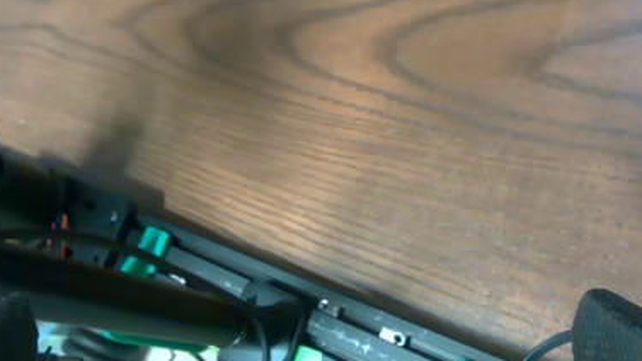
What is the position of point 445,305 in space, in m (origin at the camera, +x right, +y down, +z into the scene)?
(0.066, 0.066, 0.307)

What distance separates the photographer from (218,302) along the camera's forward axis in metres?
0.29

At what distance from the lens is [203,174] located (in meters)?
0.42

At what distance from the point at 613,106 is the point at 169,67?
356 mm

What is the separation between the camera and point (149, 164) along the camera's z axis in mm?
459

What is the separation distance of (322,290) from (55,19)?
50.6 cm

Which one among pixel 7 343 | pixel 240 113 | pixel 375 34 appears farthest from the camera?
pixel 240 113

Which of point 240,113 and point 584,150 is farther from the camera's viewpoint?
point 240,113

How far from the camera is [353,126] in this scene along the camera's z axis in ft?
1.22

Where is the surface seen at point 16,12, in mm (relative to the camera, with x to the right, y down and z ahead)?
(-397, -218, 683)

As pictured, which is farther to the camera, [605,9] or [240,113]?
[240,113]

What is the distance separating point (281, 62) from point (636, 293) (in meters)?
0.28

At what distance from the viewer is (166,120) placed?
1.533ft

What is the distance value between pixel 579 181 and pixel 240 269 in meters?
0.21

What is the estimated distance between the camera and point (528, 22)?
33.5 cm

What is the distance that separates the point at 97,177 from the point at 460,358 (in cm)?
35.1

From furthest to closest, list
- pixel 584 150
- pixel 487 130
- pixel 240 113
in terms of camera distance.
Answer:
1. pixel 240 113
2. pixel 487 130
3. pixel 584 150

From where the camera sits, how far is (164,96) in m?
0.48

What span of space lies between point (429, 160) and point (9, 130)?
1.582ft

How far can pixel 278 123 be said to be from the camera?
0.41 meters

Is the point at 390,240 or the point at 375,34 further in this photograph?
the point at 375,34

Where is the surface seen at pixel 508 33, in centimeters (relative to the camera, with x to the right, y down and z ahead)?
(11.5, -9.1, 33.9)

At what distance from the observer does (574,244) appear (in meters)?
0.29
